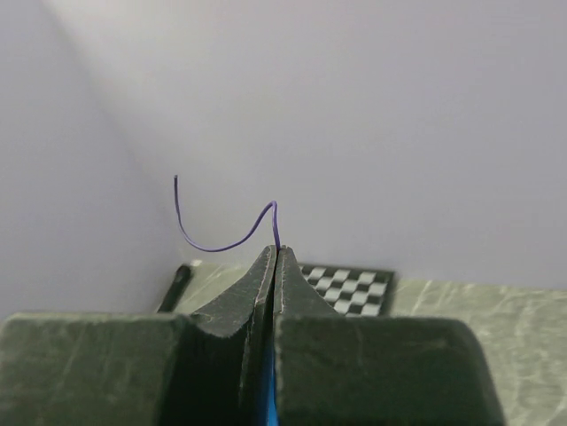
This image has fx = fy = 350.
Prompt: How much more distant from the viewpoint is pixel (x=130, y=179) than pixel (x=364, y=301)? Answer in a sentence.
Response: My estimate is 206 millimeters.

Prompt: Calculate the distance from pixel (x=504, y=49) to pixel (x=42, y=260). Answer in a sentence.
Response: It comes to 1048 millimeters.

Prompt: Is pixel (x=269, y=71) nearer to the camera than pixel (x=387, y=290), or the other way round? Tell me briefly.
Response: Going with pixel (x=269, y=71).

